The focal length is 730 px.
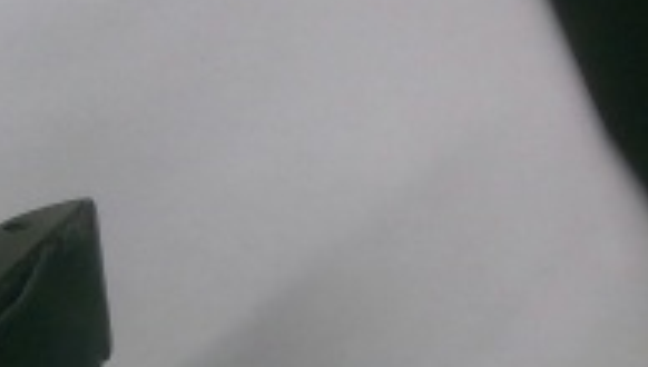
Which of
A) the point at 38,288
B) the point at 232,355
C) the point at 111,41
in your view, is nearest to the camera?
the point at 38,288

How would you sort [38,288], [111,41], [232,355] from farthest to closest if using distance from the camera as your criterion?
[111,41] > [232,355] > [38,288]

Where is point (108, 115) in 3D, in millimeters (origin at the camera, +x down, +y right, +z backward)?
(-16, -49, -167)

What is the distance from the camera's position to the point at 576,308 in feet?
0.520

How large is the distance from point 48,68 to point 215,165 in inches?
1.83

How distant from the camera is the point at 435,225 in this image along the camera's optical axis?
0.538 feet

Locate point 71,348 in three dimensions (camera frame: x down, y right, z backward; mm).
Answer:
(20, -31, -89)

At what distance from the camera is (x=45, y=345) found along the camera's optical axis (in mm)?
82

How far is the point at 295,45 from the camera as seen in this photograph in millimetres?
183

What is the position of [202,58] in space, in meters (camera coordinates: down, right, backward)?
(-0.030, -0.030, -0.178)

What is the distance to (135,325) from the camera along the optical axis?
0.146 m

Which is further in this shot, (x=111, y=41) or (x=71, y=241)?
(x=111, y=41)

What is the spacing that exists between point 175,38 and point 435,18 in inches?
2.67

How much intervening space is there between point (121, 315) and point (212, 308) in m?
0.018

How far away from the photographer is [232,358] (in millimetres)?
145

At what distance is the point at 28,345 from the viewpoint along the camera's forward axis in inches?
3.08

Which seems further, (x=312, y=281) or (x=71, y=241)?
(x=312, y=281)

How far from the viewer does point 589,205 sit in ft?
0.560

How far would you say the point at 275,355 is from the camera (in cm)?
14.6

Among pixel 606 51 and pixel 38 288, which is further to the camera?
pixel 606 51

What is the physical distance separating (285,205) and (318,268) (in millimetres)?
17

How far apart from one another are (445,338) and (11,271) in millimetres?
98

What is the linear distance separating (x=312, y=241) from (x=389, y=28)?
64 millimetres
